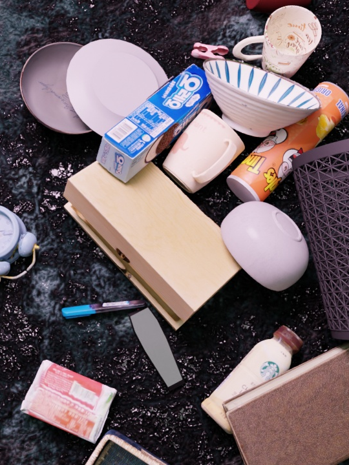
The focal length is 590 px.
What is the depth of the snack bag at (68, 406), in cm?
82.4
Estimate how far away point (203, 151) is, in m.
0.821
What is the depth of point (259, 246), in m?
0.785
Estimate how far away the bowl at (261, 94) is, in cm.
85.5
